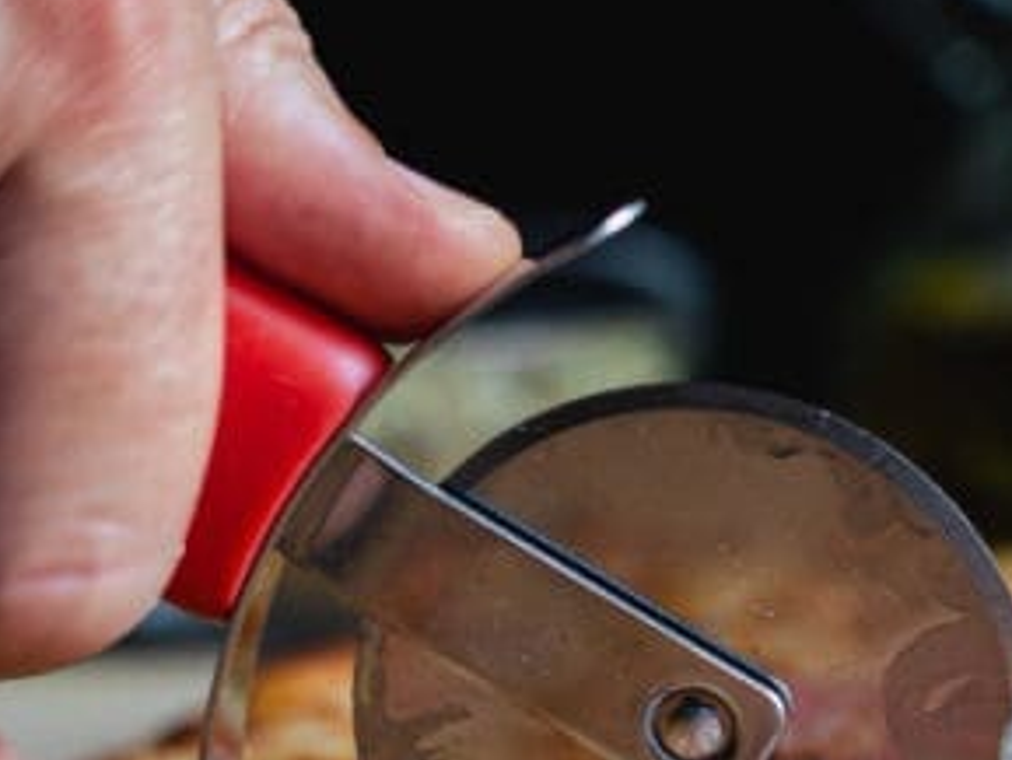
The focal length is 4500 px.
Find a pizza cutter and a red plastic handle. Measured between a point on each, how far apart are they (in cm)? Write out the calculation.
Pizza cutter: pixel (618, 632), depth ≈ 44.6 cm
Red plastic handle: pixel (264, 429), depth ≈ 43.5 cm
Offset in the image plane ≈ 3.9 cm
Depth offset = 44.6 - 43.5 = 1.1 cm
Straight-line distance = √(offset in the image plane² + depth offset²) = √(3.9² + 1.1²) = 4.1 cm
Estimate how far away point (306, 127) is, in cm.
44.3
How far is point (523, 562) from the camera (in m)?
0.443
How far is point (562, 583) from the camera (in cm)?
44.3
